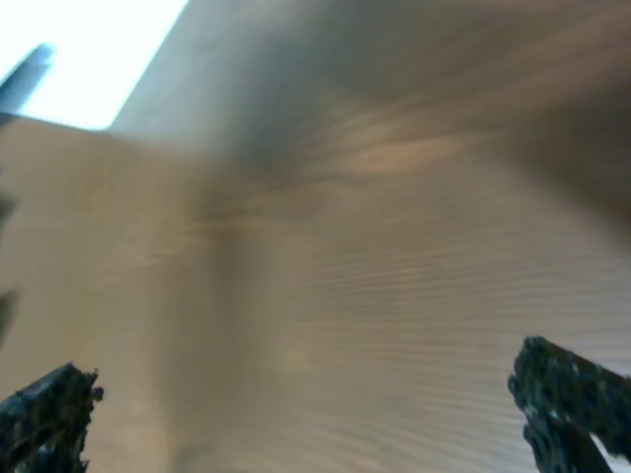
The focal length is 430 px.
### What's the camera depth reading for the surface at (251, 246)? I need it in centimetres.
34.3

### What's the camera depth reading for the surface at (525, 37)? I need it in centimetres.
18.3

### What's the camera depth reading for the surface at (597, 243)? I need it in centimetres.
15.5

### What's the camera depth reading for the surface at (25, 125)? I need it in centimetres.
79.0

